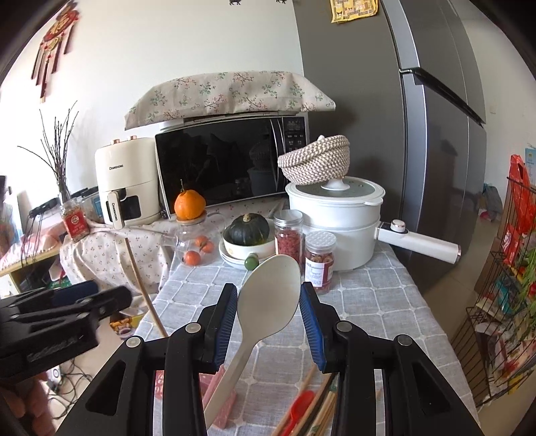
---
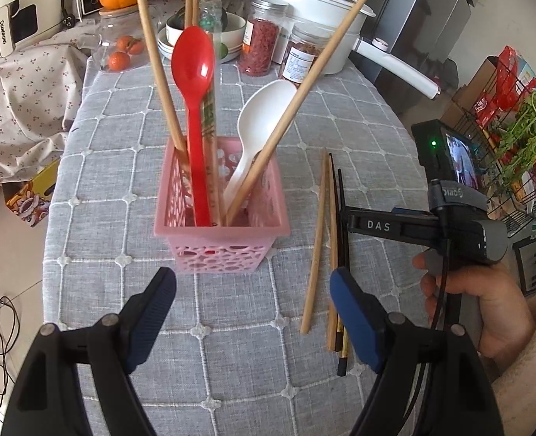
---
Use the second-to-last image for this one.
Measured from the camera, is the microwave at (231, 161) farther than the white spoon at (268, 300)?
Yep.

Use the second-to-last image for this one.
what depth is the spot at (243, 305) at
4.4 inches from the camera.

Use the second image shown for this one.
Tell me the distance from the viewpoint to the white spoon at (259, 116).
5.6 inches, roughly.

